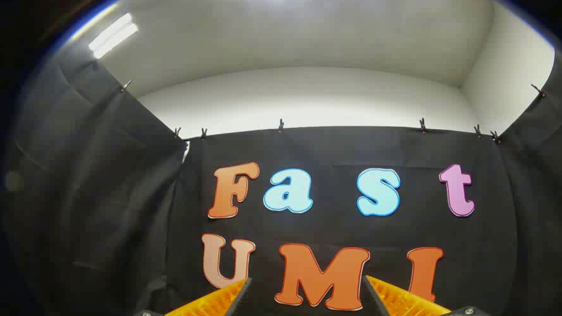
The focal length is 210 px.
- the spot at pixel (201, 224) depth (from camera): 101.9 centimetres.
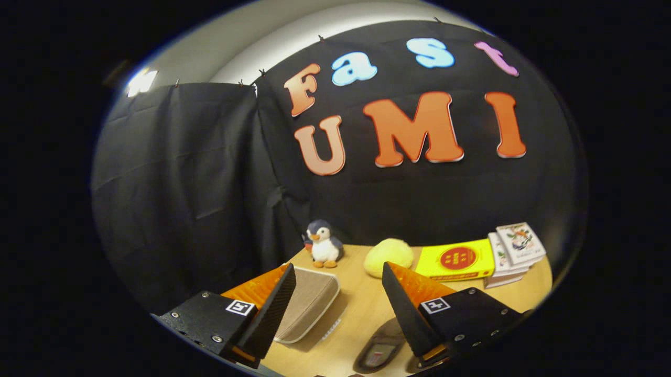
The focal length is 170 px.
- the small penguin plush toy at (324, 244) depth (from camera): 67.7 centimetres.
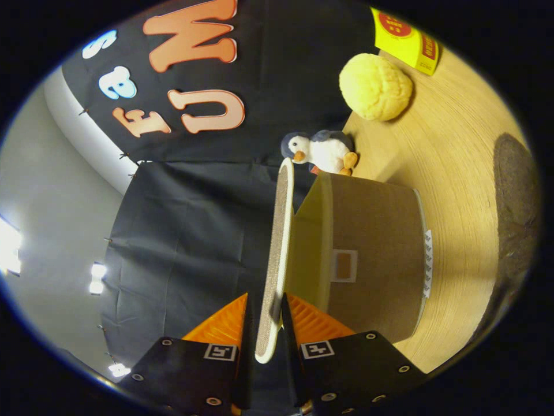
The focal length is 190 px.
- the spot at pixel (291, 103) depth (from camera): 61.3 centimetres.
